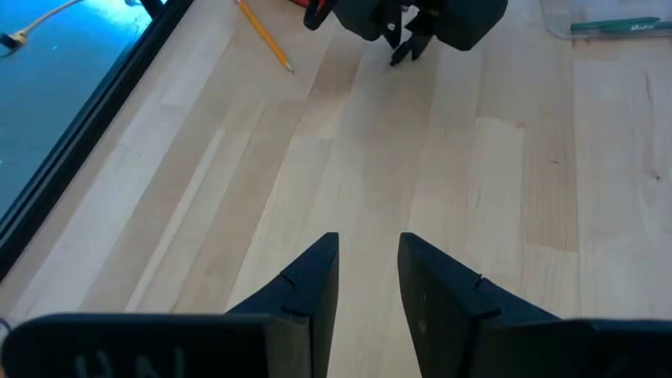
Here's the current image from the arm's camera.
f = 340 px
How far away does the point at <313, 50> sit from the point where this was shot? Approximately 17.2 inches
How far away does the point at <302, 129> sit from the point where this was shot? Approximately 14.9 inches
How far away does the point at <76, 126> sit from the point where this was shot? Approximately 16.0 inches
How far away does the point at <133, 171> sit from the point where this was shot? Approximately 15.1 inches
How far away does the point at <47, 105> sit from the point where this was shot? Approximately 72.7 inches
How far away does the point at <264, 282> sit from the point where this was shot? Approximately 12.0 inches
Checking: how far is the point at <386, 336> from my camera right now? Approximately 10.7 inches
